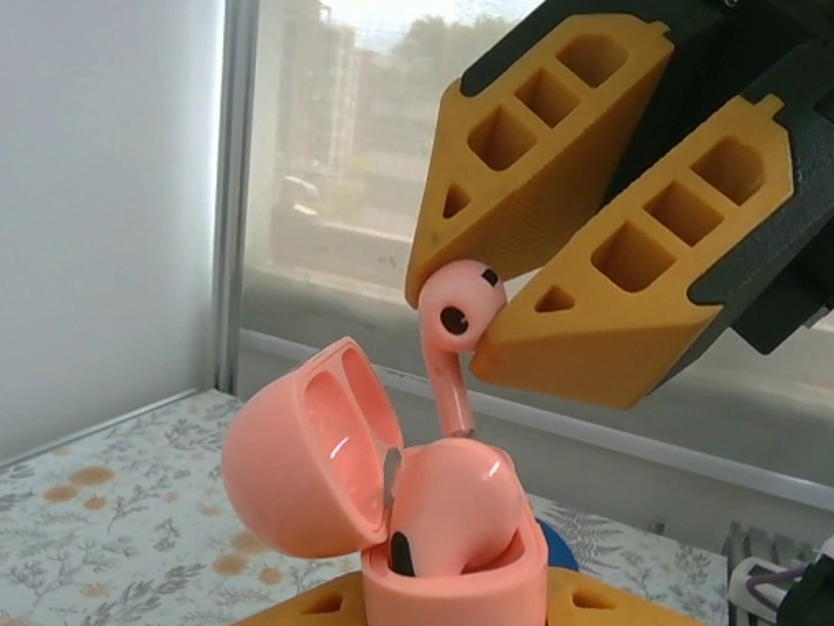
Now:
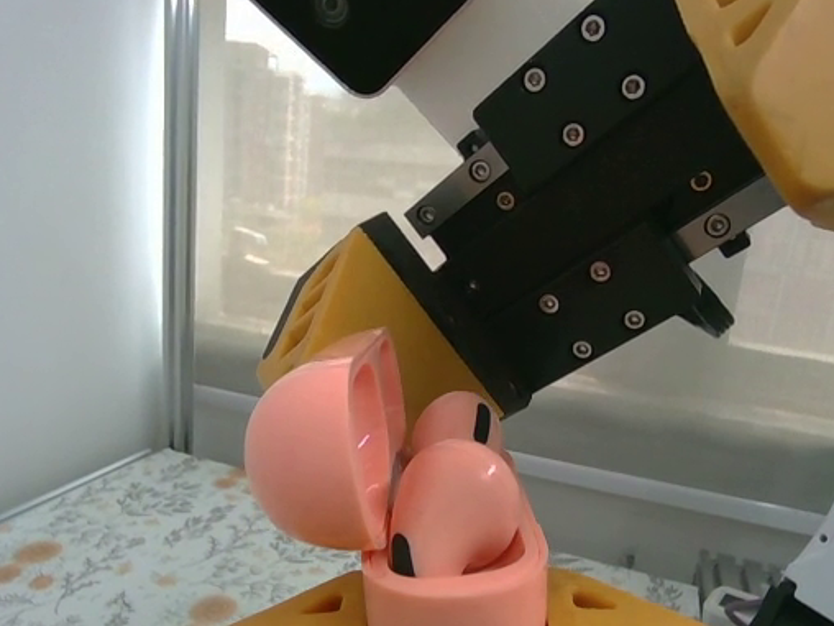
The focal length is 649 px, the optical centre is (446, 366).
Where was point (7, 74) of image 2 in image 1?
[76, 10]
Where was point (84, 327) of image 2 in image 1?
[139, 266]
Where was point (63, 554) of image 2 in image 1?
[115, 479]
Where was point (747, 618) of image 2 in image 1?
[775, 589]
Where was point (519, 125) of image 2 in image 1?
moved
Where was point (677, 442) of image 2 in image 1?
[716, 414]
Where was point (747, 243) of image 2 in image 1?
moved
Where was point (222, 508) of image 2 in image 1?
hidden
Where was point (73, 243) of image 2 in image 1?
[131, 182]
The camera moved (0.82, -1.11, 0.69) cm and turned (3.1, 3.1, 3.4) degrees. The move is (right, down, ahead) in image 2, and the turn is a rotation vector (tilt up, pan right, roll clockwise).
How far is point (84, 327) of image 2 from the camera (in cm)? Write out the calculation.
In image 1: (139, 266)
Lens distortion: small
Without the rotation = (139, 266) rotated by (-3.1, -3.1, -3.4) degrees = (92, 319)
Disparity in x = 92 - 84 = 8 px, too small to triangulate
Depth: about 79.4 cm
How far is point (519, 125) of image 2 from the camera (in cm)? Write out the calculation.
In image 1: it moved, so can't triangulate
Depth: about 15.0 cm
